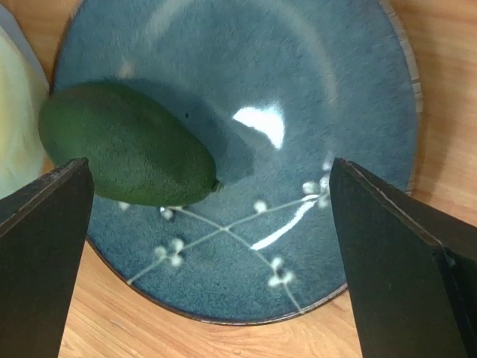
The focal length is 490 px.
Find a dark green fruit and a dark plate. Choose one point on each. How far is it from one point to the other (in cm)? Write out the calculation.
Dark green fruit: at (127, 143), depth ≈ 23.6 cm
Dark plate: at (277, 17), depth ≈ 24.6 cm
Difference across the image ≈ 9.8 cm
Depth difference = 24.6 - 23.6 = 1.0 cm
Total distance = sqrt(difference across the image^2 + depth difference^2) = sqrt(9.8^2 + 1.0^2) = 9.9 cm
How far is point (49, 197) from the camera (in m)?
0.113
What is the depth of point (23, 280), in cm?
9.8
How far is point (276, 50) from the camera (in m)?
0.250
